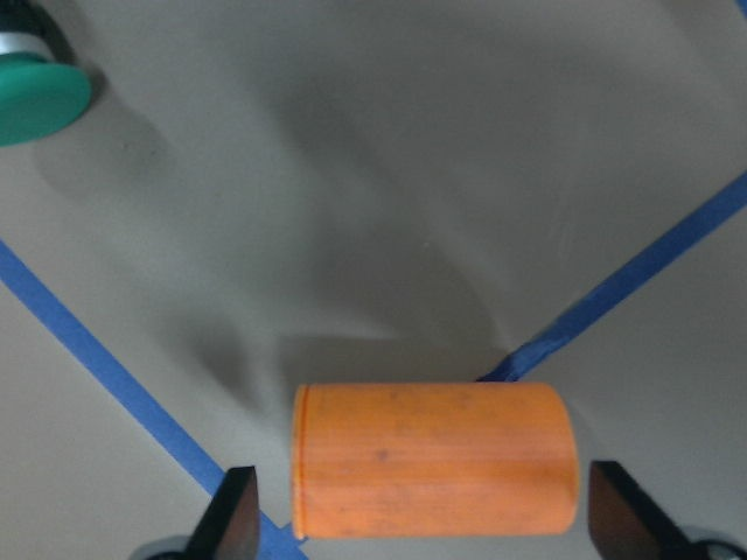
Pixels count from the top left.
Q: Before grasping the green button at pixel (44,96), does the gripper need to go left?
A: yes
Q: vertical distance from gripper axis to the green button at pixel (44,96) (end-effector frame)? Roughly is fine.
A: You need 0.11 metres up.
